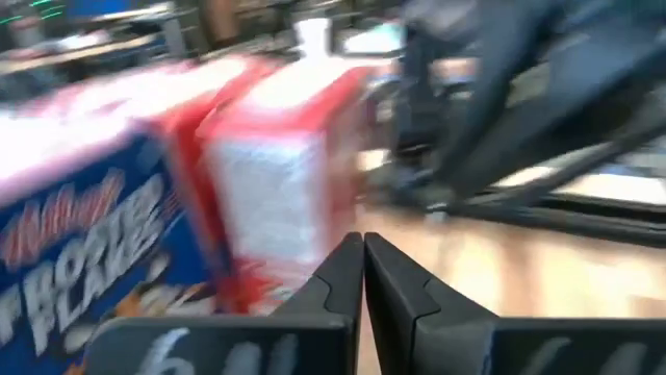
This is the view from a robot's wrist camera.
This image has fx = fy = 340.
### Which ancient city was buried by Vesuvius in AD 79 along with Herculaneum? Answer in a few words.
Pompeii, in Roman Italy

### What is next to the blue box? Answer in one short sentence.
Red and white boxes are next to the blue box.

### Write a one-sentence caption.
A black gripper points toward a tan surface with a row of colorful boxes on the left.

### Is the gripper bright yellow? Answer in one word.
No

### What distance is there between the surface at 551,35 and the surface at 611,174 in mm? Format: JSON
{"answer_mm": 550}

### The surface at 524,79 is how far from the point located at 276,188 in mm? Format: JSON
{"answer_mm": 106}

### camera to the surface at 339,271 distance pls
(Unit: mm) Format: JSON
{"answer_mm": 76}

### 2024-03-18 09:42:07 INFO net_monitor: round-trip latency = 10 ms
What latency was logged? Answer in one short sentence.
The logged round-trip latency was 10 ms.

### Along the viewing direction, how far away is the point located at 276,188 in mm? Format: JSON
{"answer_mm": 119}

